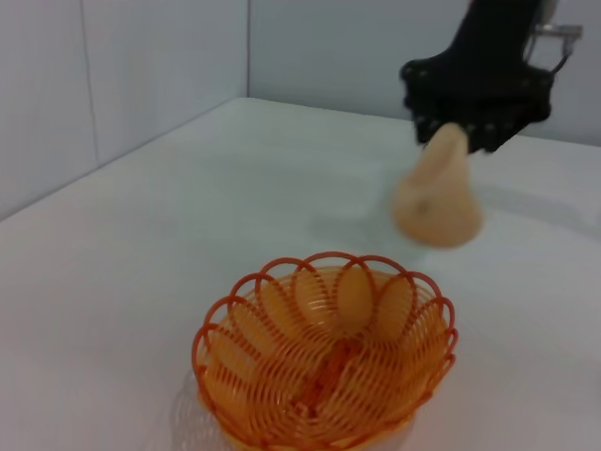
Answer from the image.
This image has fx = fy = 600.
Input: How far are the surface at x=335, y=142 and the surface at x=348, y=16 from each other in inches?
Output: 8.3 inches
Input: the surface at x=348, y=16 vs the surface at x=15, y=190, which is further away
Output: the surface at x=348, y=16
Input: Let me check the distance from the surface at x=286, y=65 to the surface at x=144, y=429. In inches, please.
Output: 27.8 inches
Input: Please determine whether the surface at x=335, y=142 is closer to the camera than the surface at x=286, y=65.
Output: yes
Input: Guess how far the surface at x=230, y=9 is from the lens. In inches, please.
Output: 33.7 inches
